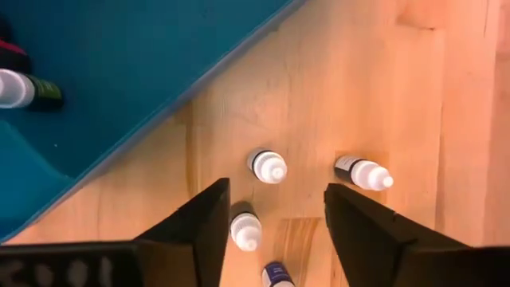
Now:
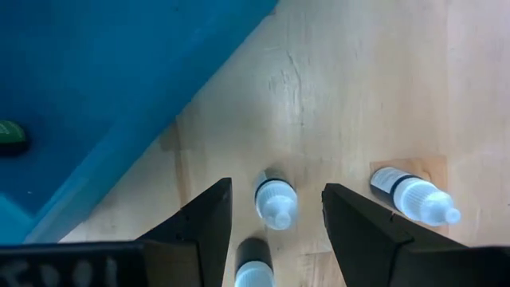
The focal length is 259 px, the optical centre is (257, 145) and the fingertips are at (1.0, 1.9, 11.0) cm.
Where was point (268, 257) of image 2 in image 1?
[255, 214]
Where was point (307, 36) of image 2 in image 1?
[299, 49]
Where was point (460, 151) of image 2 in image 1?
[398, 149]
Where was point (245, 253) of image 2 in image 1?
[238, 209]
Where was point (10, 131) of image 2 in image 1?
[53, 89]
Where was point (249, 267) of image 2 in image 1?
[240, 217]
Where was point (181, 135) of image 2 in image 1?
[194, 113]
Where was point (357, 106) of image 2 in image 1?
[330, 107]
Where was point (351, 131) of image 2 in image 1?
[324, 126]
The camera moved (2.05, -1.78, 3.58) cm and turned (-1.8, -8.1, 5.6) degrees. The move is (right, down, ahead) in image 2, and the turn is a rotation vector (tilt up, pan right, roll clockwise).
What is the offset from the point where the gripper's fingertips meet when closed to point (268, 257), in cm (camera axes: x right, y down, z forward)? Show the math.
Same point in image 1: (255, 214)
Lens distortion: small
Without the rotation = (255, 214) rotated by (1.8, 8.1, -5.6) degrees = (298, 204)
Shift in y = 204 - 257 = -53 px
Pixels from centre = 204 - 145 = 59 px
Depth = (focal length · move down - pixels from centre · move ahead) / shift = (259 · (-1.78) - 59 · 3.58) / (-53) = (-461.02 - 211.22) / (-53) = -672.24 / (-53) = 12.7 cm
Right of the camera = (x - centre x) · depth / focal length = (268 - 257) · 12.7 / 259 = 0.5 cm
Down from the camera = (y - centre y) · depth / focal length = (257 - 145) · 12.7 / 259 = 5.5 cm
From the fingertips = (right, down, depth) - fingertips = (0.5, 5.5, 12.7) - (1.0, 1.9, 11.0) = (-0.5, 3.6, 1.7) cm
Between the fingers? no
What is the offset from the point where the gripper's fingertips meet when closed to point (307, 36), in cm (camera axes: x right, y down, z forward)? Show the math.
Same point in image 1: (299, 49)
Lens distortion: small
Without the rotation = (299, 49) rotated by (1.8, 8.1, -5.6) degrees = (328, 31)
Shift in x = 328 - 307 = 21 px
Pixels from centre = 328 - 257 = 71 px
Depth = (focal length · move right - pixels from centre · move ahead) / shift = (259 · 2.05 - 71 · 3.58) / 21 = (530.95 - 254.18) / 21 = 276.77 / 21 = 13.2 cm
Right of the camera = (x - centre x) · depth / focal length = (307 - 257) · 13.2 / 259 = 2.5 cm
Down from the camera = (y - centre y) · depth / focal length = (36 - 145) · 13.2 / 259 = -5.6 cm
From the fingertips = (right, down, depth) - fingertips = (2.5, -5.6, 13.2) - (1.0, 1.9, 11.0) = (1.5, -7.5, 2.2) cm
Between the fingers? no
